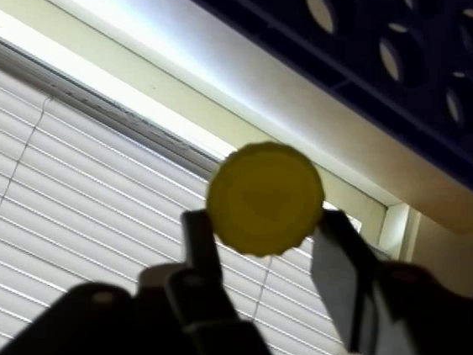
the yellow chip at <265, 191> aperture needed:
30 mm
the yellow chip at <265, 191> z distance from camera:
161 mm
